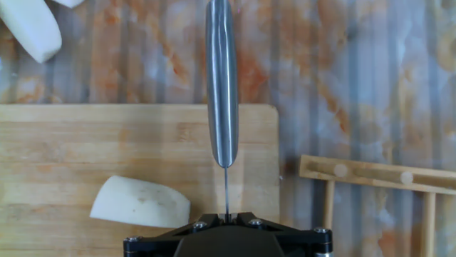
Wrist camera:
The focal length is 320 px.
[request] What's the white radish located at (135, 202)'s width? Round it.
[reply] about 4 centimeters
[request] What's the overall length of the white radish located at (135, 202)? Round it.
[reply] about 8 centimeters
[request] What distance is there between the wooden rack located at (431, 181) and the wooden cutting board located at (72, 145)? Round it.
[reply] about 35 centimeters
